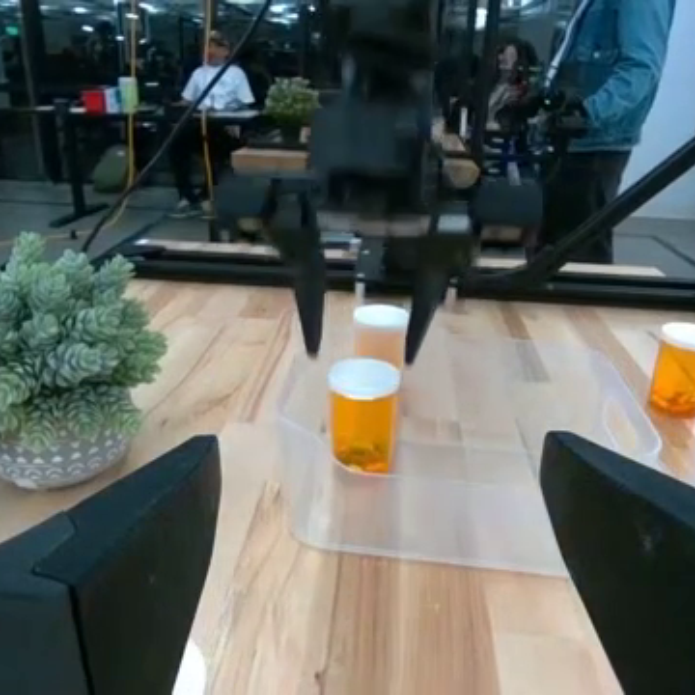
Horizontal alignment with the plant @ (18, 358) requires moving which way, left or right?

My answer: left.

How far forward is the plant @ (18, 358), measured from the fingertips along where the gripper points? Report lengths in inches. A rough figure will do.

About 9 inches, forward only.

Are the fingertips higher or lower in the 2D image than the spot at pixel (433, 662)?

The fingertips are higher in the 2D image.

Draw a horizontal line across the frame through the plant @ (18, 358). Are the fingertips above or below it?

In the frame, the fingertips are below the plant @ (18, 358).

